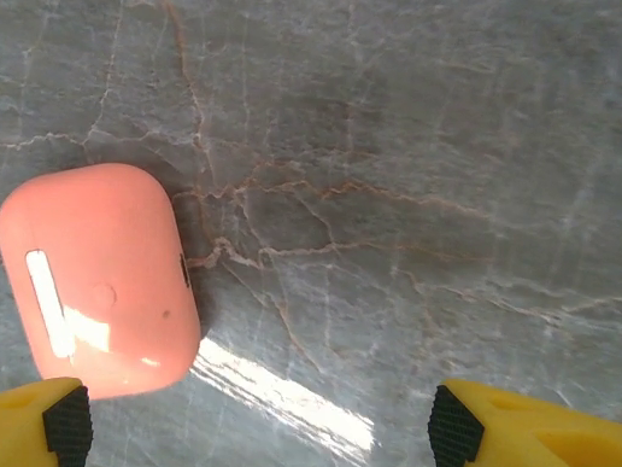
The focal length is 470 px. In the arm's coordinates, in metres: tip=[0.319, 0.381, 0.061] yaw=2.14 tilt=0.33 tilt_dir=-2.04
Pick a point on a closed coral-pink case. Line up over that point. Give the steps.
Closed coral-pink case: pixel (99, 281)
Where the gripper would land: (282, 328)
Gap right in the image ~ -0.040 m
Gap up in the image ~ 0.019 m
Image right, in the arm's axes = (cos(yaw), sin(yaw)) = (cos(2.14), sin(2.14)) = (-0.539, 0.842)
Image up, in the arm's axes = (-sin(yaw), cos(yaw)) = (-0.842, -0.539)
Move = gap right * image right + gap up * image up = -0.040 * (-0.539, 0.842) + 0.019 * (-0.842, -0.539) = (0.006, -0.044) m
New position = tip + move = (0.319, 0.381) + (0.006, -0.044) = (0.325, 0.337) m
Length of the move = sqrt(0.006**2 + (-0.044)**2) = 0.044 m
Lined up already (within 0.02 m)? 0.044 >= 0.02, so no
